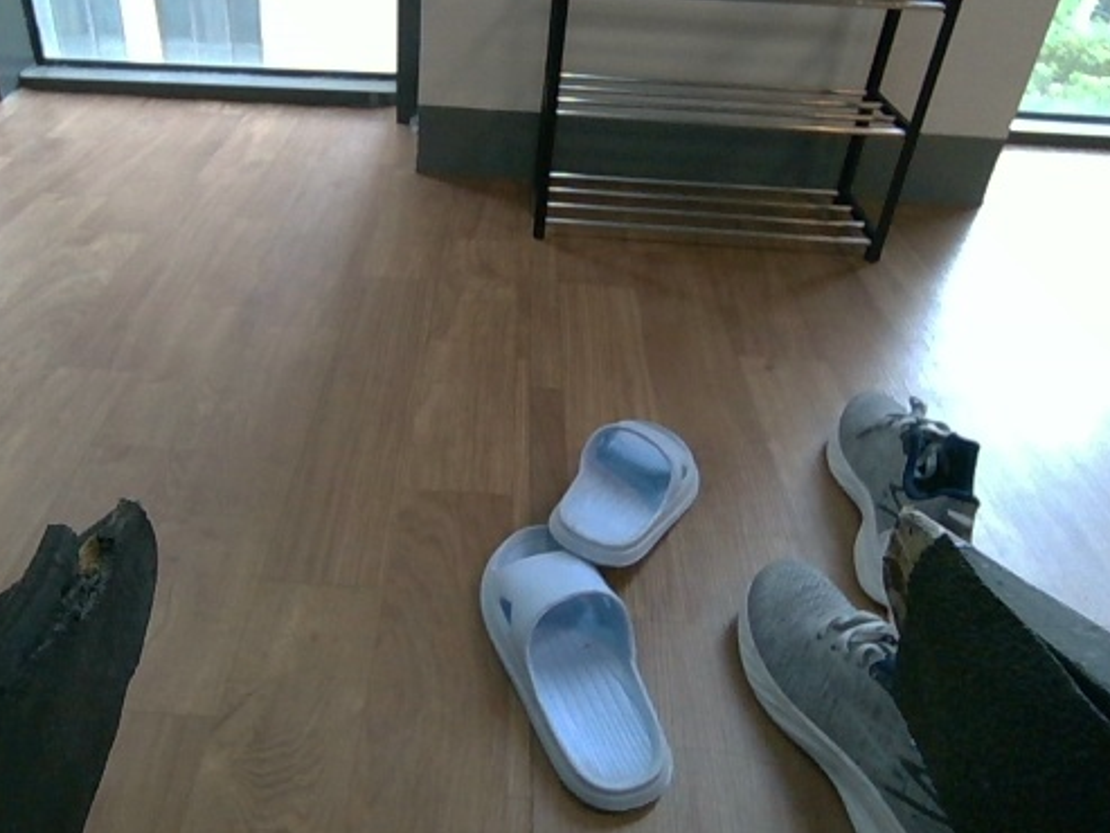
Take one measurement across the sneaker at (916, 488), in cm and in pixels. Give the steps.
Real size ≈ 9.3 cm
Endpoints: (857, 503), (973, 474)
Apparent size = √((973 − 857)² + (503 − 474)²) = 120 px
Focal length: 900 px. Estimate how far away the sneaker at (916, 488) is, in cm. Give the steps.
Distance = focal length × real size / apparent size = 900 × 9.3 / 120 = 69.8 cm
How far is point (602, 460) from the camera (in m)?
0.77
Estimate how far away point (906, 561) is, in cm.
9.6
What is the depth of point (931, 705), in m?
0.09
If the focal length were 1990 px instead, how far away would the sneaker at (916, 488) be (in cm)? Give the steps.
Distance = focal length × real size / apparent size = 1990 × 9.3 / 120 = 154.2 cm
